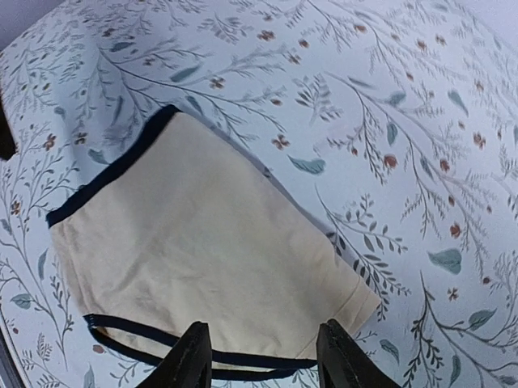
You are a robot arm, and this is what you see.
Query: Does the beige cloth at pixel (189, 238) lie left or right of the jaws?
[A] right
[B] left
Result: B
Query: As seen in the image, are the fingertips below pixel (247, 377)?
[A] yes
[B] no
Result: B
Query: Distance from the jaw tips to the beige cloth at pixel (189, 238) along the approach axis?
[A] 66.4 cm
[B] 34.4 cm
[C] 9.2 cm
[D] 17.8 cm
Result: C
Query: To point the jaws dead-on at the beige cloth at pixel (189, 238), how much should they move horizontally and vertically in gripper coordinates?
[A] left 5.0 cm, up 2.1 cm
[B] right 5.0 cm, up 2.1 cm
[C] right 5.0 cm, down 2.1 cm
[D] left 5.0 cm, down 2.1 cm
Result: D
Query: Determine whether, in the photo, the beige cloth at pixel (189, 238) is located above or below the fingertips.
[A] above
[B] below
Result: A
